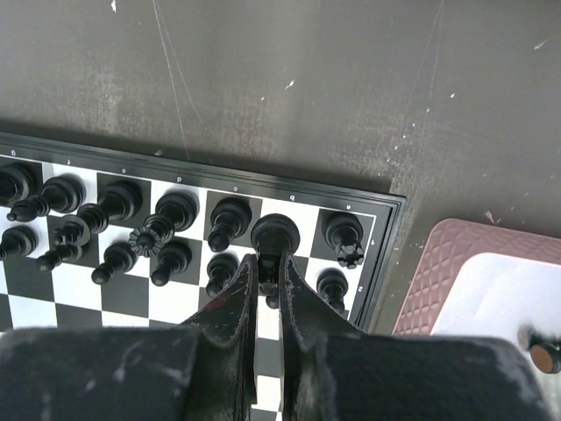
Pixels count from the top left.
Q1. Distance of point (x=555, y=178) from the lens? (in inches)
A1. 8.7

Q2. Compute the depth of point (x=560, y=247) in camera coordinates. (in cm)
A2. 21.1

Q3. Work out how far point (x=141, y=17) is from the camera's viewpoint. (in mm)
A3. 202

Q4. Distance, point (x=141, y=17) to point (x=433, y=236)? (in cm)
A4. 23.1

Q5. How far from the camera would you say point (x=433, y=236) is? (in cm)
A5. 23.4

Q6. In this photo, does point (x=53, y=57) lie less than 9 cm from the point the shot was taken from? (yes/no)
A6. No

